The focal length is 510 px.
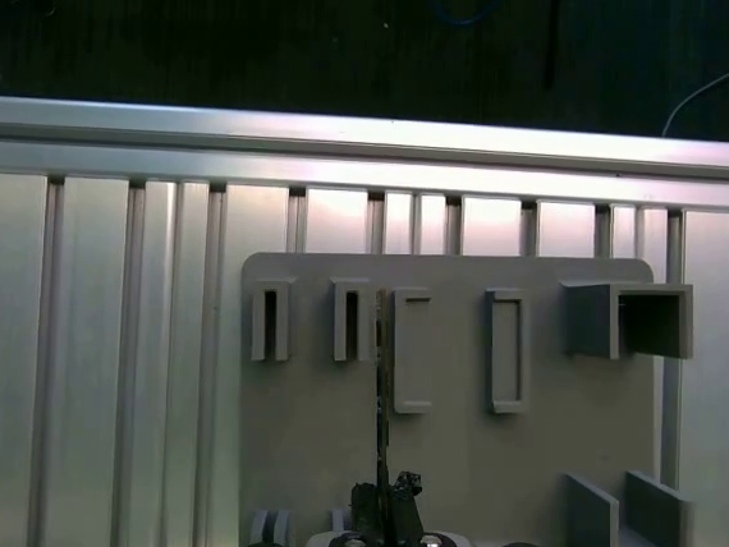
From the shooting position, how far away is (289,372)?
9.47 inches

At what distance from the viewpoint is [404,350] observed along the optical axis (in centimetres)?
23.7

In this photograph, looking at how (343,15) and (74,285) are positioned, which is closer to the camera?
(74,285)

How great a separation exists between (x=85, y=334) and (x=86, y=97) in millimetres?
982

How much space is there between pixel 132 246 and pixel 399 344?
139mm

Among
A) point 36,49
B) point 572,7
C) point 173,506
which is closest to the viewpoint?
point 173,506

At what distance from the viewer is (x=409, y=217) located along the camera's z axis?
0.258 m

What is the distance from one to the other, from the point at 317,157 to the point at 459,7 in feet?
3.393

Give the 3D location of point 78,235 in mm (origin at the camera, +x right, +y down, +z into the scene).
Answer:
(-139, -18, 242)

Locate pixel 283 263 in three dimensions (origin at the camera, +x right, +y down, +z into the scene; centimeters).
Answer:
(-3.9, -0.4, 24.3)

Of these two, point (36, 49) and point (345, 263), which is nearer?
point (345, 263)

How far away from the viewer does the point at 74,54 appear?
1030 millimetres

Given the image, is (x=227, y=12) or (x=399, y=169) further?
(x=227, y=12)

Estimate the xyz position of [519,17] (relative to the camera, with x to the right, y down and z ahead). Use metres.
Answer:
(0.341, -0.563, 1.135)

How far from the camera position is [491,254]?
10.18 inches

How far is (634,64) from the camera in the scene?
1.167 m

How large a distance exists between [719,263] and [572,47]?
1045 mm

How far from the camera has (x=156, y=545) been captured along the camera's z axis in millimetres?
237

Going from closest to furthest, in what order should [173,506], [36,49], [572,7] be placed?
1. [173,506]
2. [36,49]
3. [572,7]

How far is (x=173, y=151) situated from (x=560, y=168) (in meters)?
0.199

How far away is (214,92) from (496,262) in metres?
0.954

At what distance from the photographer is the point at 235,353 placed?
244mm

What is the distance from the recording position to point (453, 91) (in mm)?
1104
